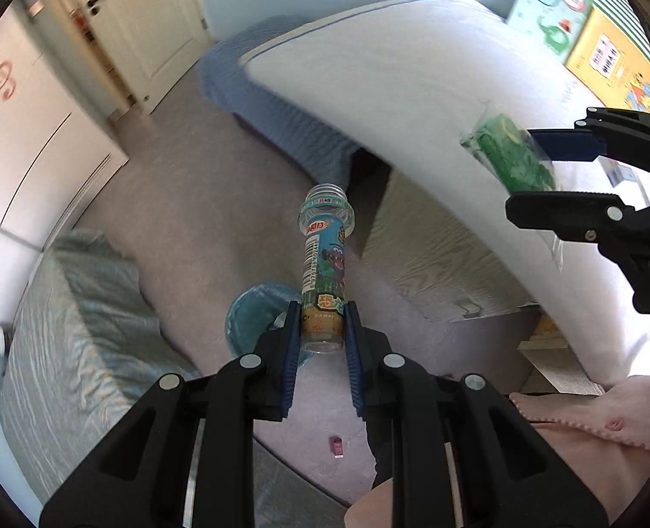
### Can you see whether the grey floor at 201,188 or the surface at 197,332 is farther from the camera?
The grey floor at 201,188.

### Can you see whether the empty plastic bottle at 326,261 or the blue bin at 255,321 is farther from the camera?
The blue bin.

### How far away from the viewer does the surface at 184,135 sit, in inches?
~41.6 in.

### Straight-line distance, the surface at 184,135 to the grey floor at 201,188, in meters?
~0.377 m.

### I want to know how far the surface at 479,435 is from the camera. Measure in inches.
~1.6 in.

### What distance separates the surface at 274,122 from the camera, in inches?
~26.6 in.

